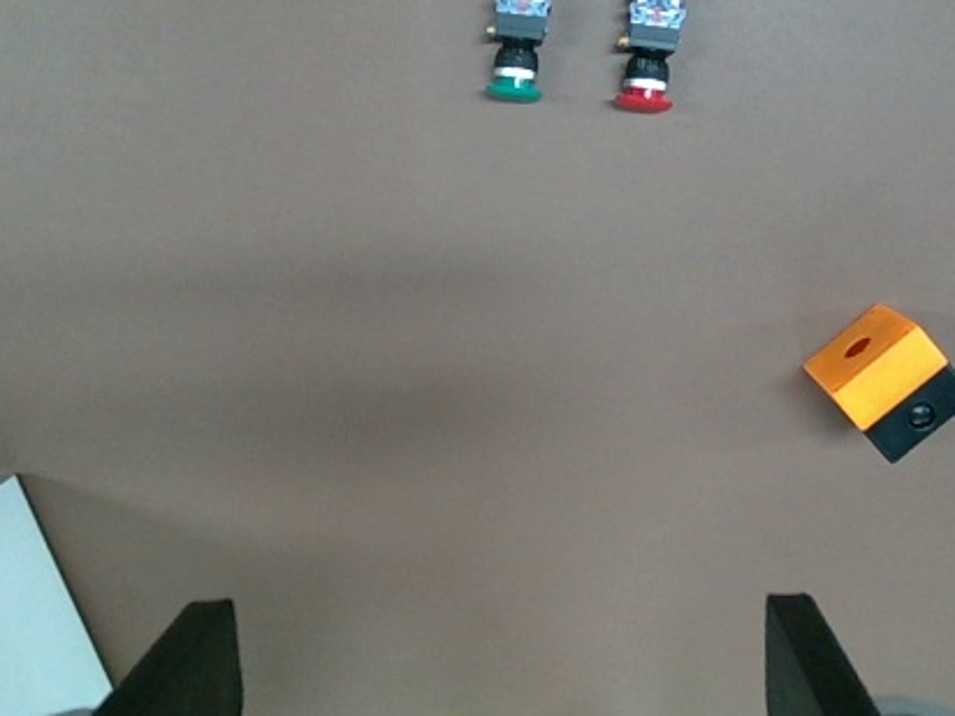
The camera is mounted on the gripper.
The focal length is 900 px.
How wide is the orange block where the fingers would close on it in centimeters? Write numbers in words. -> Seven centimetres.
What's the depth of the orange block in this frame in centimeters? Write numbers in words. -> Fifty-eight centimetres.
